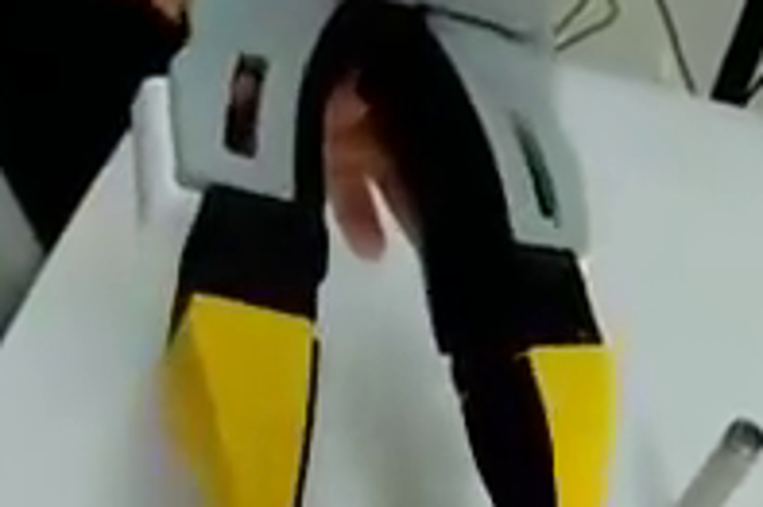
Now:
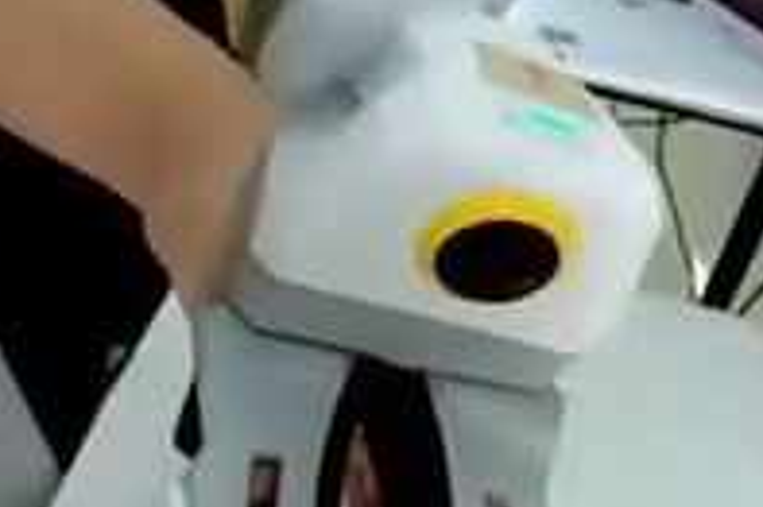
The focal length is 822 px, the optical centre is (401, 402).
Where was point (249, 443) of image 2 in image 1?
[236, 45]
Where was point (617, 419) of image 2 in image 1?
[625, 187]
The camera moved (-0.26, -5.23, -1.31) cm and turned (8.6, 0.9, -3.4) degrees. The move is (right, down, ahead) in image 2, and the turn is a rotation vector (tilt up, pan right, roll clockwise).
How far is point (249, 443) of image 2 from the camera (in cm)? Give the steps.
Match in image 1: (236, 45)
Lens distortion: too large to triangulate
Estimated depth ≈ 15.9 cm
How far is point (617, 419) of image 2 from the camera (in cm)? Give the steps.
Match in image 1: (625, 187)
Lens distortion: too large to triangulate
Estimated depth ≈ 43.0 cm
